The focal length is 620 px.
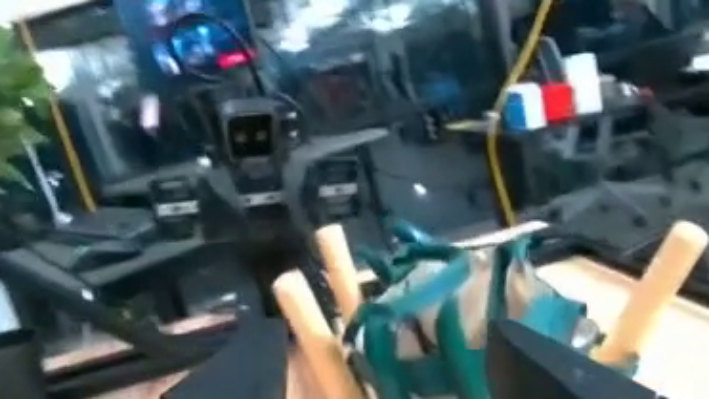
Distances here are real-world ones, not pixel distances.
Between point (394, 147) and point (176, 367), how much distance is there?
323.4 cm

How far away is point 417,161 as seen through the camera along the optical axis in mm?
3865

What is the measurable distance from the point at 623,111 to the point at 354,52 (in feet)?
5.622

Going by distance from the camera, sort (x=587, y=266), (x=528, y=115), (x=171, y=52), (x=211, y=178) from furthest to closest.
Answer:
1. (x=528, y=115)
2. (x=171, y=52)
3. (x=587, y=266)
4. (x=211, y=178)

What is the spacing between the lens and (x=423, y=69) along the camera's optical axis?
12.537 ft

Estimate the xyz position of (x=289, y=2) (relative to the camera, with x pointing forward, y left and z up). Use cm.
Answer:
(367.2, 38.2, 114.7)

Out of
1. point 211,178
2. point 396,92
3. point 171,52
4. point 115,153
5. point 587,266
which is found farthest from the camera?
point 396,92

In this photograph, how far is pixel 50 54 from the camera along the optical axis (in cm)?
332.4

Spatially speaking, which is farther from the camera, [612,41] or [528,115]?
[612,41]

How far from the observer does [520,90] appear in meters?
2.379

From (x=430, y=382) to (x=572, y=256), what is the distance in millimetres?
547

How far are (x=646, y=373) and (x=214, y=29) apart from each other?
42.95 inches

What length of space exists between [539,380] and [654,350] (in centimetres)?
48.8

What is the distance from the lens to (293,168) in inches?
20.68

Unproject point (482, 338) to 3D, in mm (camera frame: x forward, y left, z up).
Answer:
(267, -55, -61)

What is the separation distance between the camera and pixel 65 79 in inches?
132.09

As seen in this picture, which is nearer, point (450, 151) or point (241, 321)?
point (241, 321)

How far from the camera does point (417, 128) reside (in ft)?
12.630

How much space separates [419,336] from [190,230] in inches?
12.69

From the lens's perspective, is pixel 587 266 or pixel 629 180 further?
pixel 629 180

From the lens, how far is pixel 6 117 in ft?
1.776

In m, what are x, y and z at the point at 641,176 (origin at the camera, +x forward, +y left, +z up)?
(3.796, -1.736, 0.136)

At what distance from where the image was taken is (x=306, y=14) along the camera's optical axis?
12.123ft
